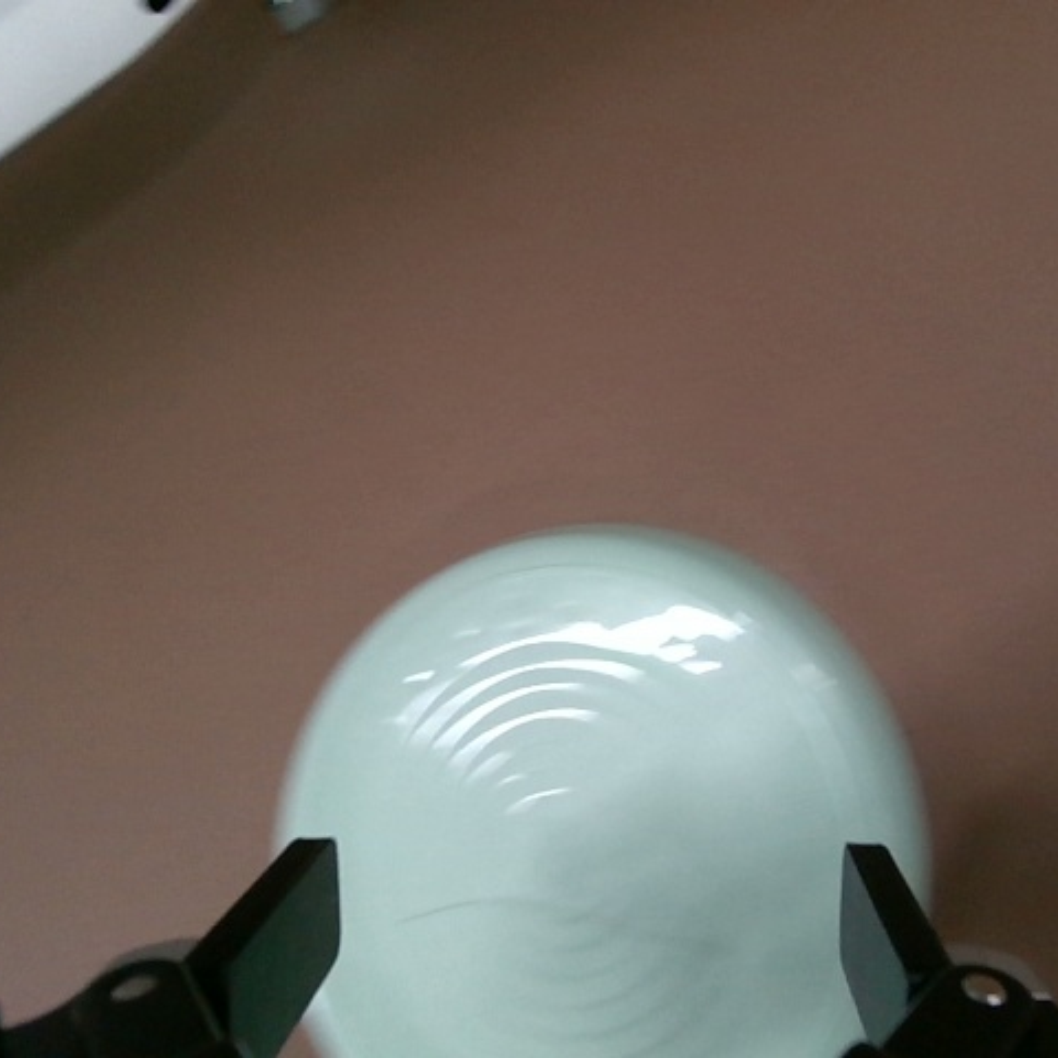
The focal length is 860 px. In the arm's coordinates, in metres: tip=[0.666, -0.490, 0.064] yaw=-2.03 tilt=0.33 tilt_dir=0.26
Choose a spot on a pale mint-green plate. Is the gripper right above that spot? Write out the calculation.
Pale mint-green plate: pixel (591, 770)
Spot straight below the gripper: (661, 811)
Error right in the image ~ -0.019 m
Error up in the image ~ 0.011 m
Image right, in the arm's axes = (cos(yaw), sin(yaw)) = (cos(-2.03), sin(-2.03)) = (-0.443, -0.896)
Image up, in the arm's axes = (-sin(yaw), cos(yaw)) = (0.896, -0.443)
Move = error right * image right + error up * image up = -0.019 * (-0.443, -0.896) + 0.011 * (0.896, -0.443) = (0.018, 0.012) m
New position = tip + move = (0.666, -0.490) + (0.018, 0.012) = (0.684, -0.478) m
Length of the move = sqrt(0.018**2 + 0.012**2) = 0.022 m
Lined up (within 0.02 m)? 0.022 >= 0.02, so no
